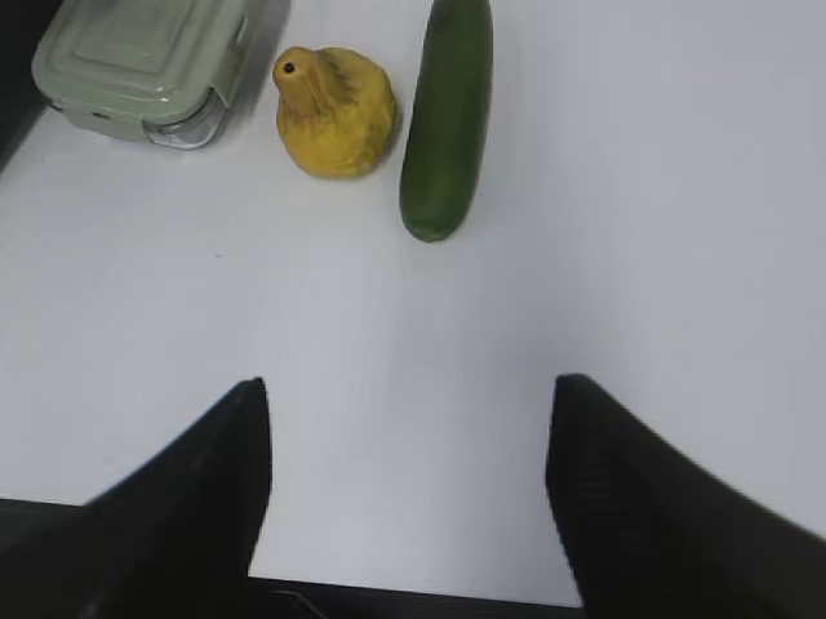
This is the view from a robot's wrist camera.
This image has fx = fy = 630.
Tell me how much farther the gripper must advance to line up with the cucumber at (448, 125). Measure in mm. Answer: About 253 millimeters.
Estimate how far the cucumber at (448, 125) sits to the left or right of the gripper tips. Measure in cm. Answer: Right: 2.6 centimeters.
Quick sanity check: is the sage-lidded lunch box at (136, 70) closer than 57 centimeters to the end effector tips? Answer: Yep.
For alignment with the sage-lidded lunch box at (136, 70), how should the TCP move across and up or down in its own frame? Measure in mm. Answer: Left: 140 millimeters, up: 37 millimeters.
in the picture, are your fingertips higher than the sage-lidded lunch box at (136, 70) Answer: Nope.
